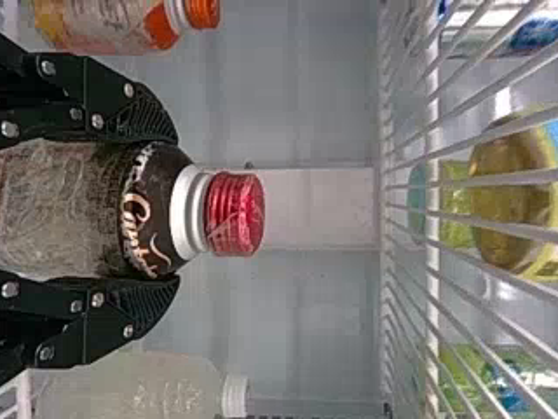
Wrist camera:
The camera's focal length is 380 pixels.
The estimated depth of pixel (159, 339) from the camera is 0.458 m.
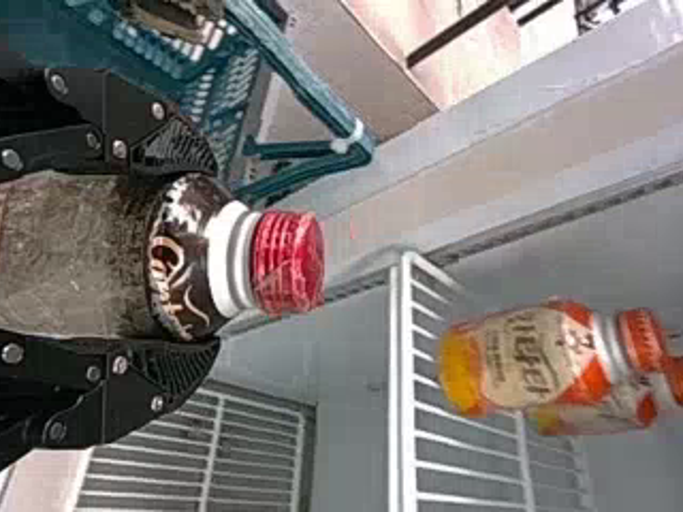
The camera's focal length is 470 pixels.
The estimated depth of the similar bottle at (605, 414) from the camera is 0.347 m.
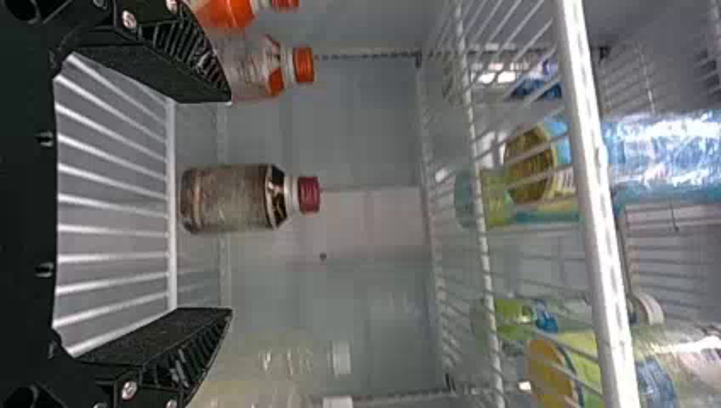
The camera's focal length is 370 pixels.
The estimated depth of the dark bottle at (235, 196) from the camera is 0.336 m.
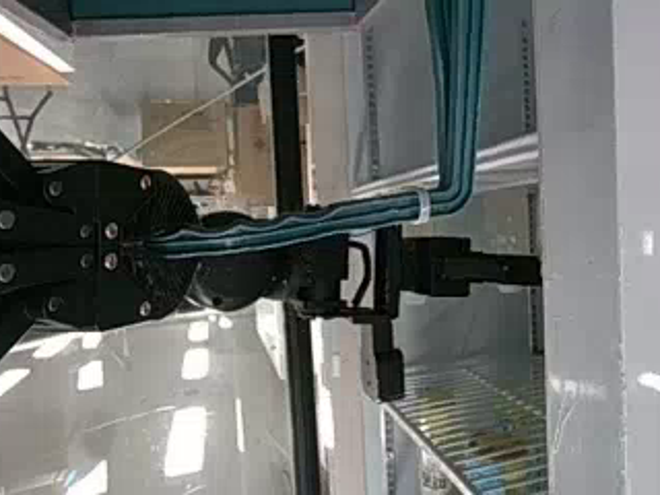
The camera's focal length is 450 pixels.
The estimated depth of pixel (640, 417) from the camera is 0.177 m.
